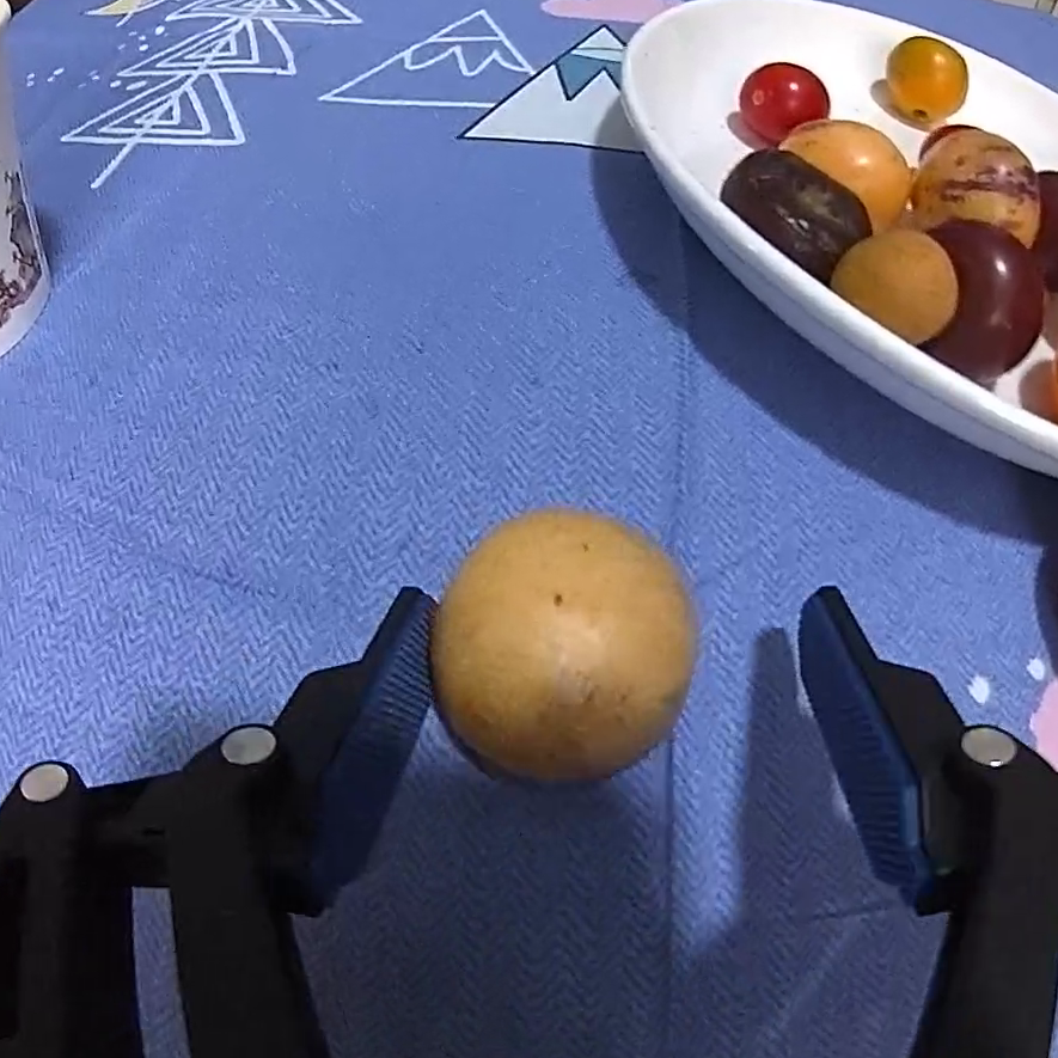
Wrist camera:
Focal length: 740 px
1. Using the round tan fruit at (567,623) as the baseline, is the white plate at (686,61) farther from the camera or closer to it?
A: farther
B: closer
A: farther
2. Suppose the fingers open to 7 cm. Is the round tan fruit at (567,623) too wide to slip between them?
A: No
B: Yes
A: No
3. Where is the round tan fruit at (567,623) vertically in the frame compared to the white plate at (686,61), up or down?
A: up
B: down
B: down
